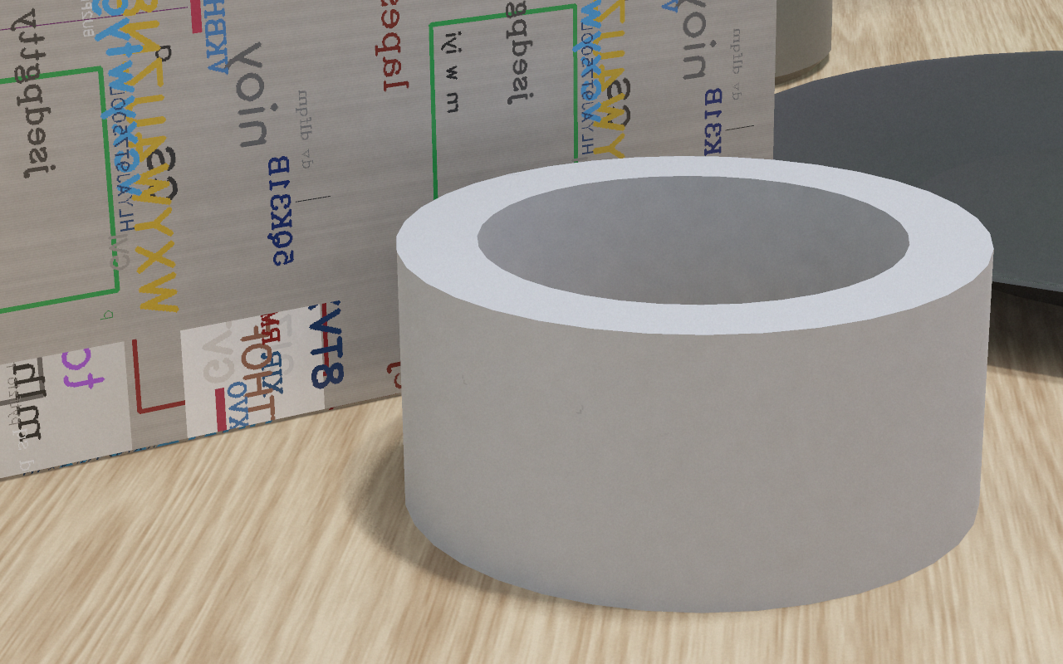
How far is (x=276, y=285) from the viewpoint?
0.45 metres

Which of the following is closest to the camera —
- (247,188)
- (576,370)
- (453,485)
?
(576,370)

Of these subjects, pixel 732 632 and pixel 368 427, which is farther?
pixel 368 427

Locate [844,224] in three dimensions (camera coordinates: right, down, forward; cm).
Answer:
(5.8, -2.0, 43.4)

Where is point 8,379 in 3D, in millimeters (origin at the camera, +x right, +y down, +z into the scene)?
(-96, 9, 426)

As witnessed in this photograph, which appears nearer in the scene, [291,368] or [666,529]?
[666,529]

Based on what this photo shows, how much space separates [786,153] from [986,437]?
157 millimetres

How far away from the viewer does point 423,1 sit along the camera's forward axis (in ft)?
1.47

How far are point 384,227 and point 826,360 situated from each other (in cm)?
12.1

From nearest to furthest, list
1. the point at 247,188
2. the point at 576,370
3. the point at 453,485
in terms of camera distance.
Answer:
the point at 576,370 < the point at 453,485 < the point at 247,188

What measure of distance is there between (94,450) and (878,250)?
15.2cm

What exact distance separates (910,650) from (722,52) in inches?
6.46

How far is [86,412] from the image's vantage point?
43.6 cm

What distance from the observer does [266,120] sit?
0.44 meters

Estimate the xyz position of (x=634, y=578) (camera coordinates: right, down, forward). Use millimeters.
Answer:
(17, 40, 377)

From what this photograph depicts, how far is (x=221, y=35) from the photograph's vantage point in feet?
1.40

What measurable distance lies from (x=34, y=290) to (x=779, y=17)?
0.34 meters

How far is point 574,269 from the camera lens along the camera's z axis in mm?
446

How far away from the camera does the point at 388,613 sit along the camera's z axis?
0.38 m

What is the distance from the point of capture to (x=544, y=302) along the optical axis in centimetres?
37.6

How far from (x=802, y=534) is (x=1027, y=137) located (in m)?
0.28

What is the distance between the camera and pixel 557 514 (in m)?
0.38

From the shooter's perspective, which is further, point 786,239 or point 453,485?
point 786,239
